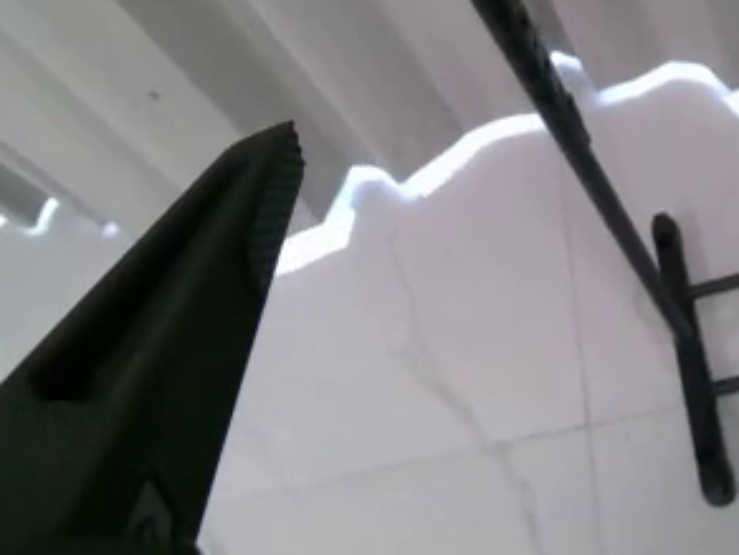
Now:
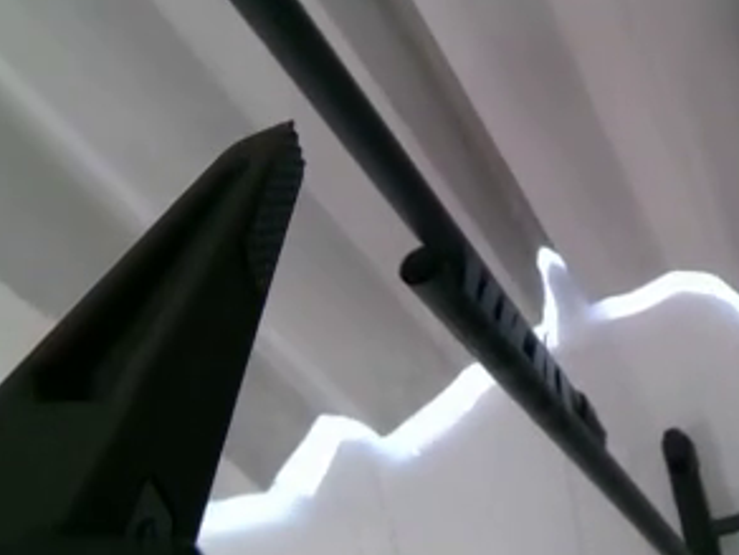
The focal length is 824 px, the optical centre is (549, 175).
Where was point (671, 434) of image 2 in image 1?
[660, 218]
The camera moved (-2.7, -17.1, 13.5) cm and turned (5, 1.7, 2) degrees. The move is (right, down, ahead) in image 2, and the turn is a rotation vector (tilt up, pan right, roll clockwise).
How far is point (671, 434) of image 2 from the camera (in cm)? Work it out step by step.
In image 1: (660, 218)
Lens distortion: small
Without the rotation = (660, 218) rotated by (-5, -1.7, -2) degrees = (639, 287)
Parallax in y = 287 − 434 = -147 px
Pixels from centre = 287 − 175 = 112 px
Depth = (focal length × move down − pixels from centre × move ahead) ÷ parallax = (824 × (-17.1) − 112 × 13.5) ÷ (-147) = (-14090.4 − 1512) ÷ (-147) = -15602.4 ÷ (-147) = 106.1 cm
